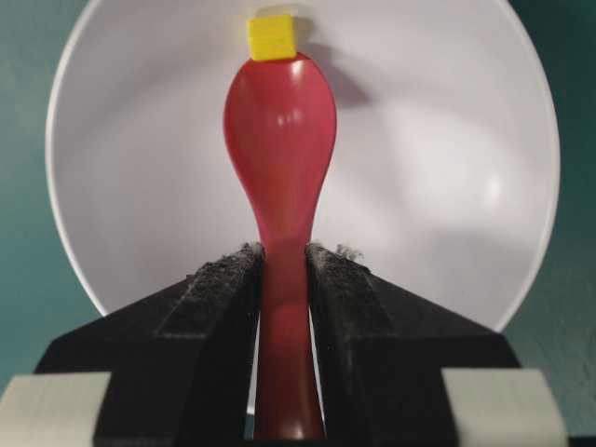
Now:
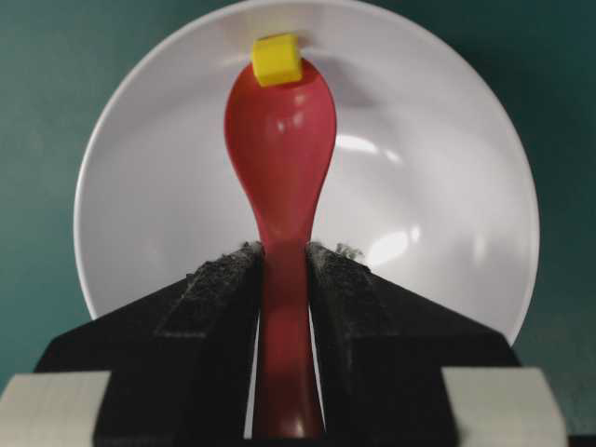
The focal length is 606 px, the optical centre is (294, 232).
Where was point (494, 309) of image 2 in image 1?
[518, 278]
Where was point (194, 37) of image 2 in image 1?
out of view
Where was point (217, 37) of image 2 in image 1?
out of view
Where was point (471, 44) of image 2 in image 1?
out of view
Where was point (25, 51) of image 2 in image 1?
out of view
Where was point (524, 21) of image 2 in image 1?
out of view
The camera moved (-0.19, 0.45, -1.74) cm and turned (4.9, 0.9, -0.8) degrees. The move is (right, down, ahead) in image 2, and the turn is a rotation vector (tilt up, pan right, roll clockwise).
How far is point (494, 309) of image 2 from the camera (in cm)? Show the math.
Same point in image 1: (518, 278)
Lens distortion: small
With the camera's turn undone = (518, 278) rotated by (-4.9, -0.9, 0.8) degrees = (508, 333)
Shift in y = 333 - 309 = 24 px
Pixels from centre = 333 - 232 = 101 px
Depth = (focal length * move down - pixels from centre * move ahead) / shift = (606 * 0.45 - 101 * (-1.74)) / 24 = (272.7 - (-175.74)) / 24 = 448.44 / 24 = 18.7 cm
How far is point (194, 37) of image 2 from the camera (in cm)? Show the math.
Same point in image 1: out of view, so can't triangulate
Estimated depth ~ 19.3 cm
